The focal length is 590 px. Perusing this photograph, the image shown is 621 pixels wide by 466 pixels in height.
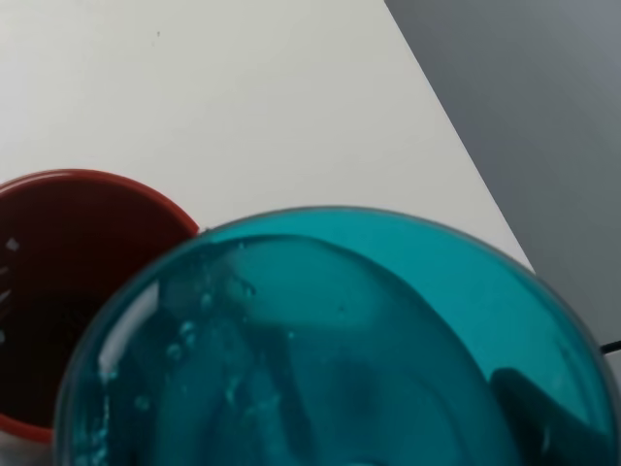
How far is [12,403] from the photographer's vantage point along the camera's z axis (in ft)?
0.732

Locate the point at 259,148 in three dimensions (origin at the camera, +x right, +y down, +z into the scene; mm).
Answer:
(-28, -46, 317)

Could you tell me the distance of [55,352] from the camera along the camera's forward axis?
23.5 cm

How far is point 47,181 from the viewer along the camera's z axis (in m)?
0.179

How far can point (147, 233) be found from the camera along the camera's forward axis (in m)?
0.202

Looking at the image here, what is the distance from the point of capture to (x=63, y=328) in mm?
239

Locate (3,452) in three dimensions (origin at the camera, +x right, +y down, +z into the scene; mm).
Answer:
(-117, 83, 225)

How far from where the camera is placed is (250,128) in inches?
12.57

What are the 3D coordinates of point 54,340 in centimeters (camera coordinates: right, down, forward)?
(-10.2, 4.2, 23.7)

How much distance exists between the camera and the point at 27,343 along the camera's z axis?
0.233 m

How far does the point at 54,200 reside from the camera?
0.188 m

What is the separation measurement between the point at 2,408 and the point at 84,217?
8.2 cm

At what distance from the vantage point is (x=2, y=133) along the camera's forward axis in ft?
0.853
